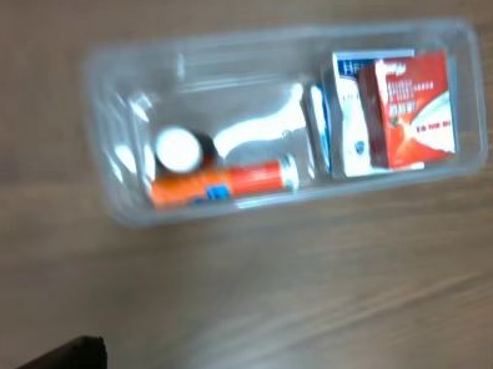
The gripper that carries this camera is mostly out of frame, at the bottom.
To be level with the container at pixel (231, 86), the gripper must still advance 13.6 in.
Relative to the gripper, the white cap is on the left.
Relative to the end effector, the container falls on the left.
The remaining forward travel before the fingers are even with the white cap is 9.9 in.
